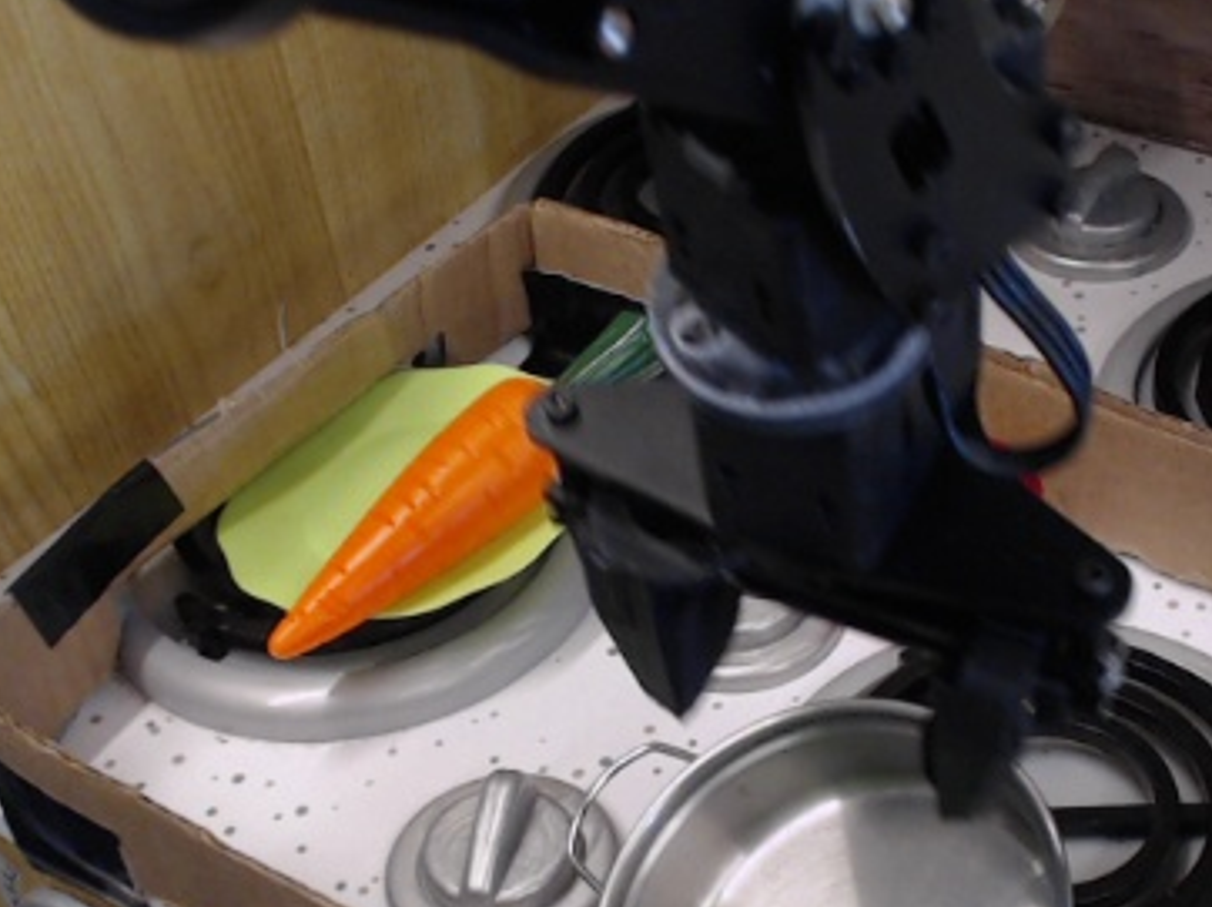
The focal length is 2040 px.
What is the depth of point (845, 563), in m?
0.31
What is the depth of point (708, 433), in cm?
29.6
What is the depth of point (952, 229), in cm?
25.5
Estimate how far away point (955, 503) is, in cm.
31.4
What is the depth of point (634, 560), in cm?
33.5
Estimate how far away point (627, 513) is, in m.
0.34
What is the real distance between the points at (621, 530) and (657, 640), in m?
0.03
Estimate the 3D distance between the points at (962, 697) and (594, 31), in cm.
14.6
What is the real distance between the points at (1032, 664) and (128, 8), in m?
0.18
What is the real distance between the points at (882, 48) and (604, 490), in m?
0.13
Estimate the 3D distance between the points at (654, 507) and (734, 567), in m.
0.02
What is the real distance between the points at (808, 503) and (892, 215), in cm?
6.4
